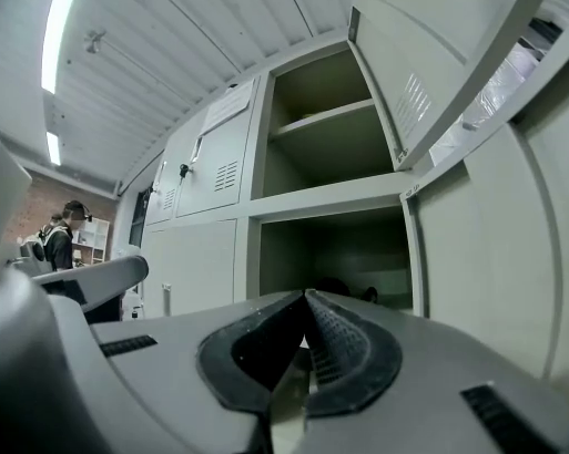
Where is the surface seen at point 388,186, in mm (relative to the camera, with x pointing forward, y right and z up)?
(183, 132, 50)

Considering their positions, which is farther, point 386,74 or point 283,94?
point 283,94

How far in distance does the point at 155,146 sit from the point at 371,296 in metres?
3.213

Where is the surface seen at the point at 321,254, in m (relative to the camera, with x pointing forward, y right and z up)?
(0.599, 0.132, -0.101)

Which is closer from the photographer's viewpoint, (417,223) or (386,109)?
(417,223)

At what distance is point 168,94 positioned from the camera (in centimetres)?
136.4

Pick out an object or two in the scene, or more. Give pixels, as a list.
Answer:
- person (60, 244)

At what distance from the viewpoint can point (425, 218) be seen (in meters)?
0.149

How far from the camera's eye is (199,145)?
475 mm

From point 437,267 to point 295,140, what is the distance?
398 mm

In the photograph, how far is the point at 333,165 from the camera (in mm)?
488

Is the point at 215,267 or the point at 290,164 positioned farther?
the point at 290,164

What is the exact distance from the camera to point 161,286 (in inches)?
16.44

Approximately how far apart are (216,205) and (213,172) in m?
0.101

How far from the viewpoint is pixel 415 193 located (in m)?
0.147

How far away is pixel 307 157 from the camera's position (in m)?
0.460

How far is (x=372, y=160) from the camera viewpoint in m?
0.439

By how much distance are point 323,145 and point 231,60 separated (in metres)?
1.574
